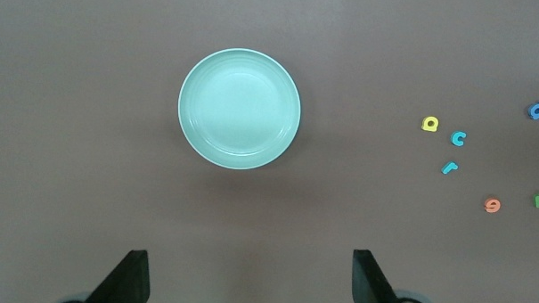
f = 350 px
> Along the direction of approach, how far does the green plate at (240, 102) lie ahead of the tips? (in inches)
16.6 inches
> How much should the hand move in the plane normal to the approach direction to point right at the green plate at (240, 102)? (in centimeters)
4.6 centimeters left / 6.6 centimeters up
